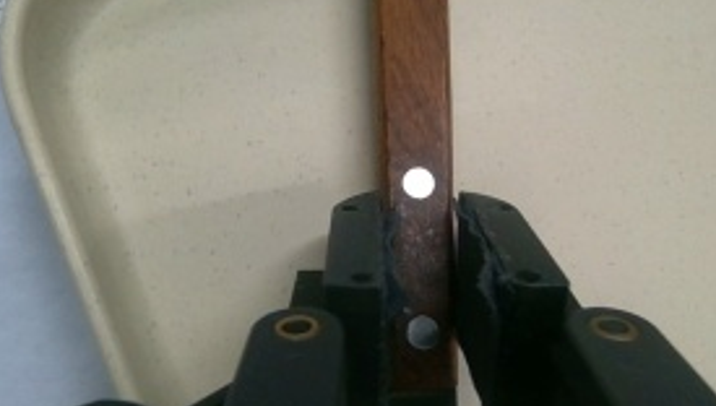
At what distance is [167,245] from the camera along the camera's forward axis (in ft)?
0.330

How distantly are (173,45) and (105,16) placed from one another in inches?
0.50

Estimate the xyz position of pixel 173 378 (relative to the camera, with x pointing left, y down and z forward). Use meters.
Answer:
(0.032, 0.030, 0.096)

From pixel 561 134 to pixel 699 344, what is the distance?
0.060 meters

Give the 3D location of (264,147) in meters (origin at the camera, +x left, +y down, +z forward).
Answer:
(0.018, -0.011, 0.110)

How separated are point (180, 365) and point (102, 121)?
0.151 ft

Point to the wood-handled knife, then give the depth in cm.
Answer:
(412, 118), 9.8 cm

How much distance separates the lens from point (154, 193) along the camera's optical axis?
10.2 centimetres

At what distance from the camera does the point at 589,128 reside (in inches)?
5.38

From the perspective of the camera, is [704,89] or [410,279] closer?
[410,279]

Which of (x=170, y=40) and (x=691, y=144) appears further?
(x=691, y=144)

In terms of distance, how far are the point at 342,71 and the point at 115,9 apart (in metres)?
0.045

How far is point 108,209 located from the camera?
99 millimetres

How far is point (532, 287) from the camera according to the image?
7.5 centimetres

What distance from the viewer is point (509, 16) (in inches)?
5.40

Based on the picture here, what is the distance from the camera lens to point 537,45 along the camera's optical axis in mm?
138

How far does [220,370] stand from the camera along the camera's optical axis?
0.323ft
